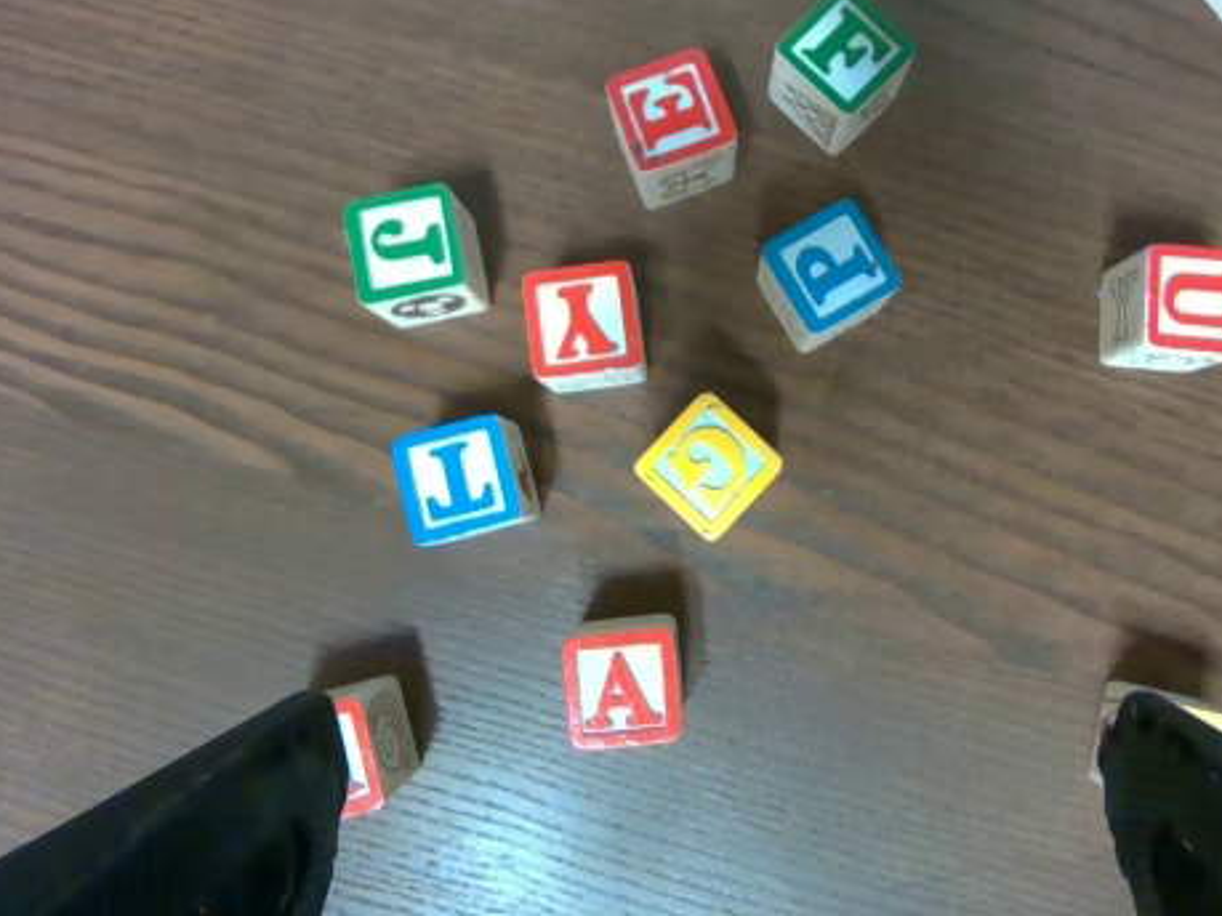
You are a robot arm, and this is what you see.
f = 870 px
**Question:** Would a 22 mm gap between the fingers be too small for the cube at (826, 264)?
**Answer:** Yes

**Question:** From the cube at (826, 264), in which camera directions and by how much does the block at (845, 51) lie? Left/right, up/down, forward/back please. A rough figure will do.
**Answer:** Right by 6 mm; up by 62 mm; forward by 5 mm

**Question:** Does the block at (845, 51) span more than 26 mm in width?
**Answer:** Yes

